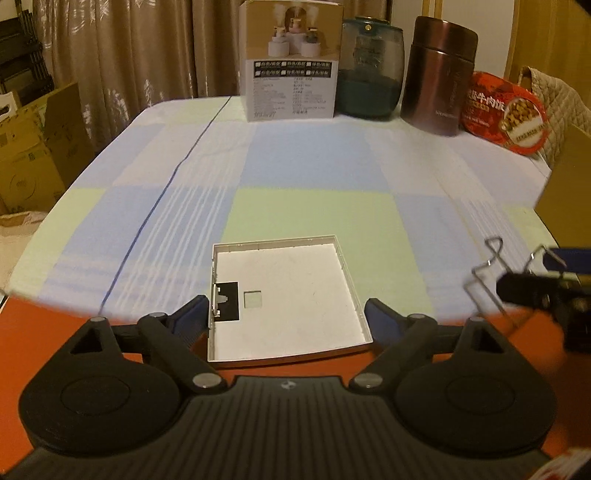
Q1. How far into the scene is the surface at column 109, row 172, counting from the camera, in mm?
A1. approx. 273 mm

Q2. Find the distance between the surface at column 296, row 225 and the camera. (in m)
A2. approx. 0.214 m

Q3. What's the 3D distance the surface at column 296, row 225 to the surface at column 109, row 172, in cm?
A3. approx. 23.6 cm

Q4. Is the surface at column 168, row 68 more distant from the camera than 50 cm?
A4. yes

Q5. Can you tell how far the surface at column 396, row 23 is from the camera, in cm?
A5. approx. 85.2 cm

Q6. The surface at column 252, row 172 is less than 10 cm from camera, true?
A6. no

